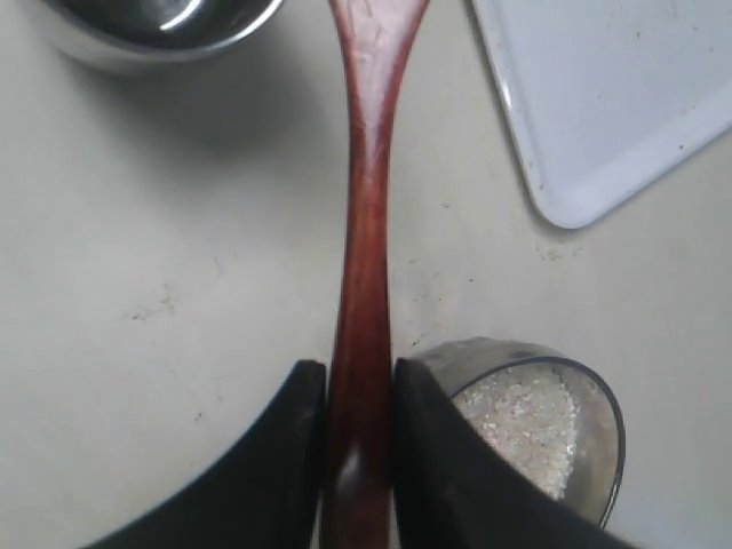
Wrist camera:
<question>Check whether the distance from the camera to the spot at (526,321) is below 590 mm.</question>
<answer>yep</answer>
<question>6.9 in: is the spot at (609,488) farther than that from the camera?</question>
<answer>yep</answer>
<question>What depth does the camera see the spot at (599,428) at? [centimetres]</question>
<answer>Close to 26.5 cm.</answer>
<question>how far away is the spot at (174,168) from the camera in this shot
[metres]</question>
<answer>It's 0.204 m away.</answer>
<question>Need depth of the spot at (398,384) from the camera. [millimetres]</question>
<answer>Looks like 103 mm.</answer>
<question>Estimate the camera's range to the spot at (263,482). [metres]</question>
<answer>I'd estimate 0.072 m.</answer>
